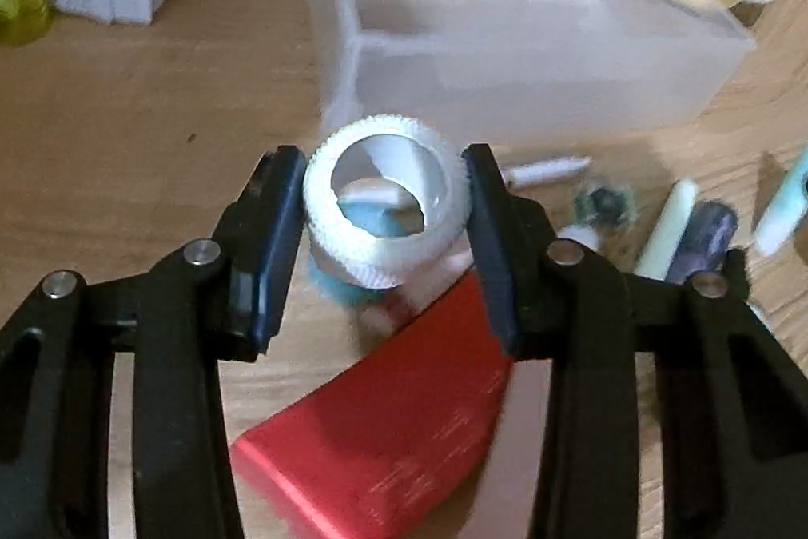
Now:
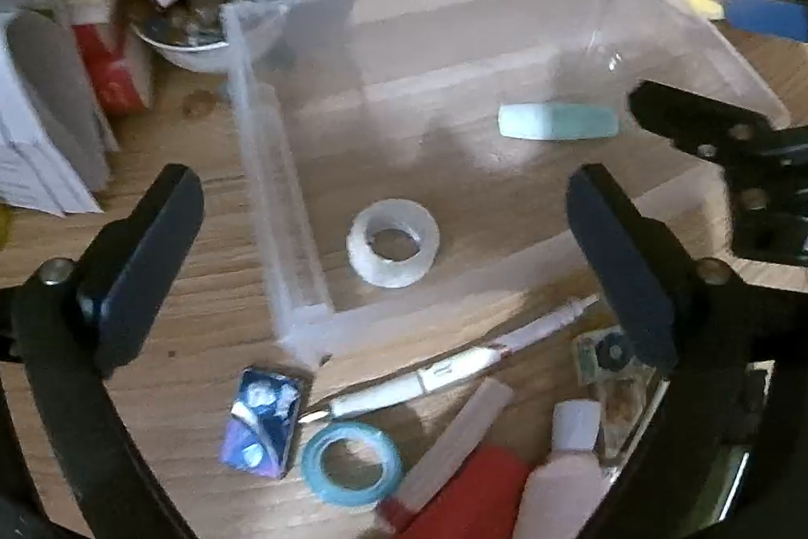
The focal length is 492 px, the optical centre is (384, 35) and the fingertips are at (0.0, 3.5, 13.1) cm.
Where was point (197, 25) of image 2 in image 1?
out of view
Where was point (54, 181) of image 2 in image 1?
out of view
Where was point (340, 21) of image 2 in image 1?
out of view
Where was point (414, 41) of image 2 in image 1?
out of view
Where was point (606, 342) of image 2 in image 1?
[599, 193]
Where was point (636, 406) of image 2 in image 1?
[633, 239]
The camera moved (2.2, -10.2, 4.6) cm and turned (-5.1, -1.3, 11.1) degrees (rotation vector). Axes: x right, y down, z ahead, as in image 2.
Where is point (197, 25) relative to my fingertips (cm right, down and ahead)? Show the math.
In image 1: out of view, so can't triangulate
Depth ≈ 26.0 cm
Right of the camera ≈ -10.4 cm
Down from the camera ≈ -0.5 cm
Offset = (right, down, depth) - fingertips = (-10.4, -0.5, 26.0) - (0.0, 3.5, 13.1) = (-10.4, -4.0, 12.9) cm
Would the fingertips close on that exact spot? no
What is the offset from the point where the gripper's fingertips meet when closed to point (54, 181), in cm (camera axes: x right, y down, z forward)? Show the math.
In image 1: out of view, so can't triangulate
Depth ≈ 20.1 cm
Right of the camera ≈ -16.8 cm
Down from the camera ≈ 7.4 cm
Offset = (right, down, depth) - fingertips = (-16.8, 7.4, 20.1) - (0.0, 3.5, 13.1) = (-16.8, 3.9, 7.0) cm
Would the fingertips close on that exact spot? no
